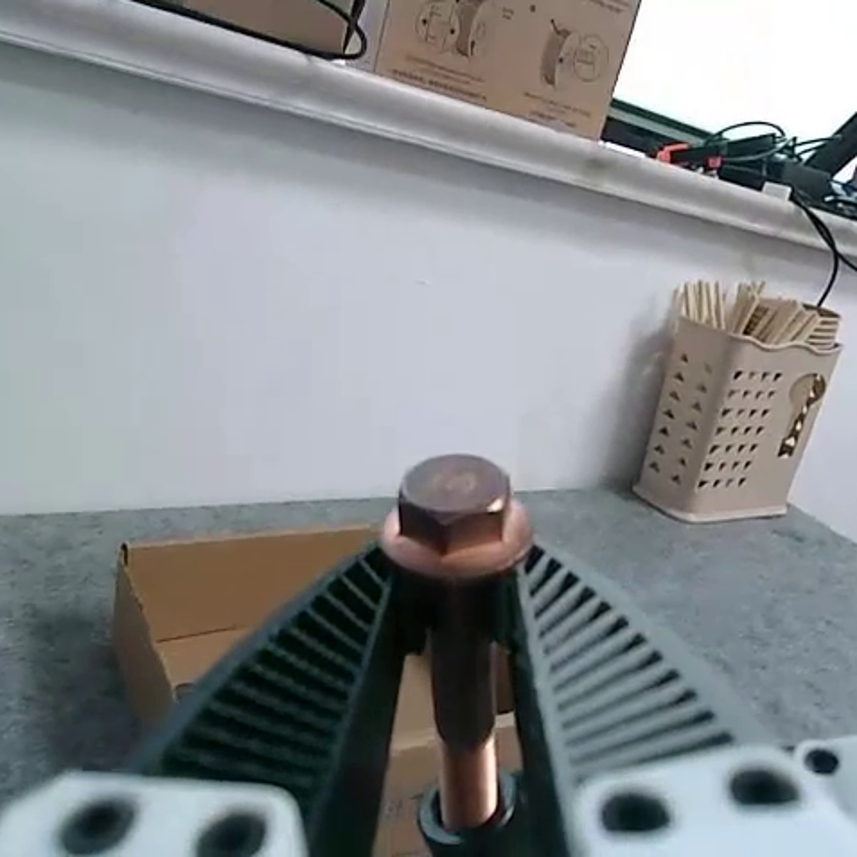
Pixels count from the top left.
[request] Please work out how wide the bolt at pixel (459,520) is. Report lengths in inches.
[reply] About 0.6 in.
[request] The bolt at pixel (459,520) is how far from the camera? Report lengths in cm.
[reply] About 11.0 cm.
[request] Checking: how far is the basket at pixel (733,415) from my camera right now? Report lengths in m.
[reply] About 0.661 m.
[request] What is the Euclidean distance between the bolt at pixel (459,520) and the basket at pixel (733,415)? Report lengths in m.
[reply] About 0.588 m.
